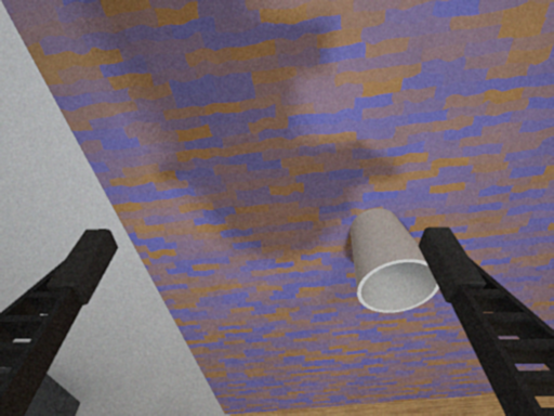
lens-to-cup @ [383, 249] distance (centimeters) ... 25.1
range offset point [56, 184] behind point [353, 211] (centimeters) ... 83.7
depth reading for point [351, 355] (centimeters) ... 46.7
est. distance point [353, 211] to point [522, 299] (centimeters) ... 27.1
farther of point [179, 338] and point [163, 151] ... point [179, 338]
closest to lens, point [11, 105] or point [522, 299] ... point [522, 299]
